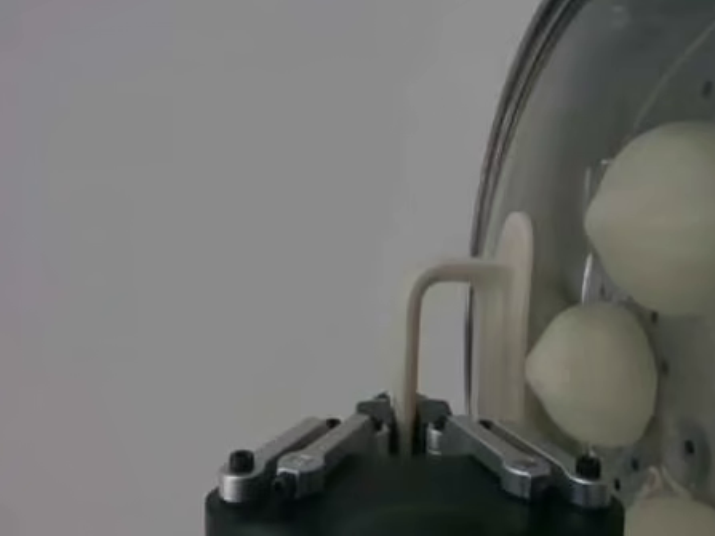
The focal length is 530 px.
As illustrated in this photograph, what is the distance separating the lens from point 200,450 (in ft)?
1.697

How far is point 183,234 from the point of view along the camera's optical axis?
20.17 inches

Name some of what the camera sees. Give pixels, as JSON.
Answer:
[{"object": "glass lid", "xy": [507, 188]}]

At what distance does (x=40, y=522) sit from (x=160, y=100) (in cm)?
42.8

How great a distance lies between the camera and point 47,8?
504 mm

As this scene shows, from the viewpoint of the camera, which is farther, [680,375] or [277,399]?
[277,399]

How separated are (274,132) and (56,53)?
0.711ft

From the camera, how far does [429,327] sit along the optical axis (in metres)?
0.515

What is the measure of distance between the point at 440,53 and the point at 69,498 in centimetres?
56.3

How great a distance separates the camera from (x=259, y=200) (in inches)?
20.07

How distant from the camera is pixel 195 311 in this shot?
1.687 ft

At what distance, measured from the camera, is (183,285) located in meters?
0.514

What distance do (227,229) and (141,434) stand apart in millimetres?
217

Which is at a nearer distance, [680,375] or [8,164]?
[680,375]

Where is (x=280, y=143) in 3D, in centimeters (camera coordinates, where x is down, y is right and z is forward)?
(-11.9, -7.3, 50.7)

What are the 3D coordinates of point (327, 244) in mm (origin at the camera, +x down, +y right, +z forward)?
(-23, -29, 510)

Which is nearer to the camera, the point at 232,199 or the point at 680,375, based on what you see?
the point at 680,375

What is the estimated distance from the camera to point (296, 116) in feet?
1.660
